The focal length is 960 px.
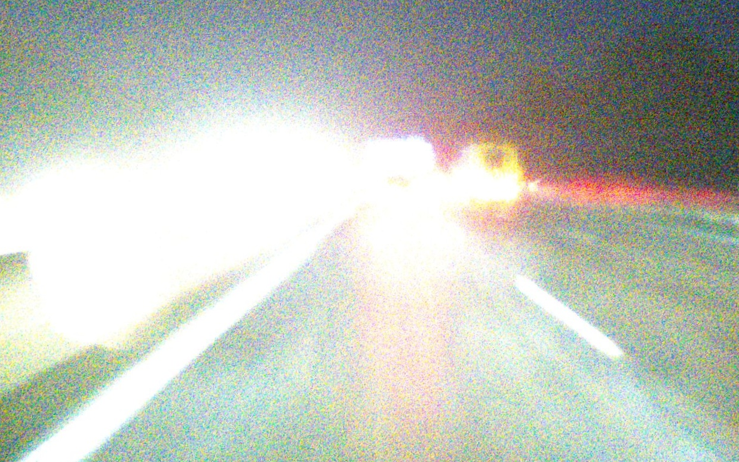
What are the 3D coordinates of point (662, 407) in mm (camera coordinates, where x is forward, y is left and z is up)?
(6696, -2037, -1170)

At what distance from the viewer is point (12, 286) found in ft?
25.2

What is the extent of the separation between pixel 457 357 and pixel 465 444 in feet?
8.96

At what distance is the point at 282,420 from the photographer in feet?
20.9

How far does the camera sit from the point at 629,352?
8.71 metres

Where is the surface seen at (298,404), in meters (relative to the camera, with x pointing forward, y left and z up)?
(6.80, 0.49, -1.14)

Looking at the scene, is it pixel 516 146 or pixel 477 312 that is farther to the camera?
pixel 516 146

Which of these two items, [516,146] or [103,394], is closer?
[103,394]

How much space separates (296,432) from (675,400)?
2739mm

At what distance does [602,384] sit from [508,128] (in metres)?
62.7

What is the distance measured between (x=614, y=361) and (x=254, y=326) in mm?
3708

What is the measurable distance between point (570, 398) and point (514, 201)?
2494 inches

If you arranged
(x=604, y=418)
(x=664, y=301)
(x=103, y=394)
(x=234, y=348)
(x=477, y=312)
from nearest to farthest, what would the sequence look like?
(x=604, y=418), (x=103, y=394), (x=234, y=348), (x=477, y=312), (x=664, y=301)

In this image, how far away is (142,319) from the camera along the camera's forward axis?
416 inches

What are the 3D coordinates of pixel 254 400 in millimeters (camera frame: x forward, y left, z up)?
(6879, 801, -1128)

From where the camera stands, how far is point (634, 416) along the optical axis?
21.1 feet

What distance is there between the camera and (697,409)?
21.6ft

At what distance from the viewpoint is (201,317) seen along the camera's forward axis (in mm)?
10463

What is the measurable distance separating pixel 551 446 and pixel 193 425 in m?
2.22

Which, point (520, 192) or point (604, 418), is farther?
point (520, 192)

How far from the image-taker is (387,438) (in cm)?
579

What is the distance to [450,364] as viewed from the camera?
8.30 meters

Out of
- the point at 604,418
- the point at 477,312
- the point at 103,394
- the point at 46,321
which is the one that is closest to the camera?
the point at 604,418
